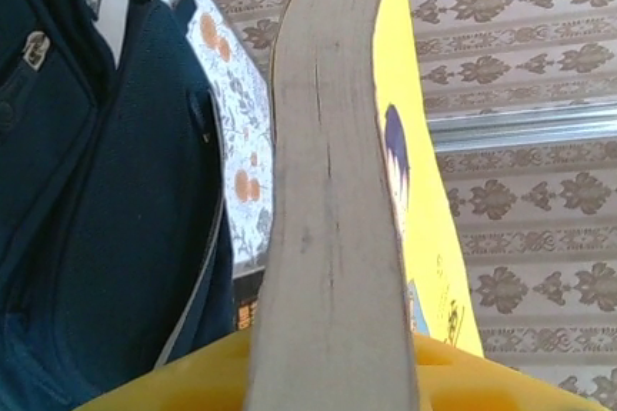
How far left/right must the TCP travel to sit in line with the bag at pixel <47, 241>? (in millimeters) Answer: Left 115 mm
Is the bag at pixel <47, 241> still farther away than 200 mm along the line the tool tip is pointing? Return a boolean. Answer: False
